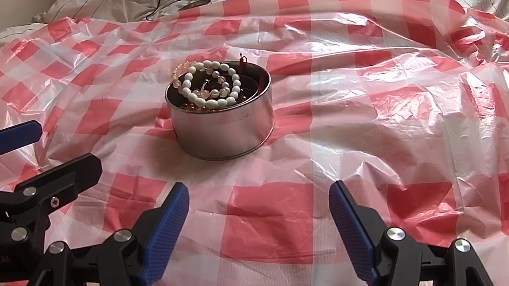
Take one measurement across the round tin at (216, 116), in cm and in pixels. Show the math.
Physical size ≈ 8.9 cm
Edge pixels: (174, 129), (272, 101)
Size in the image = √((272 − 174)² + (129 − 101)²) = 102 px
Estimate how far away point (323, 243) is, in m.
0.134
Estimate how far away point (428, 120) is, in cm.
17.0
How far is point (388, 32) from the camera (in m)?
0.328
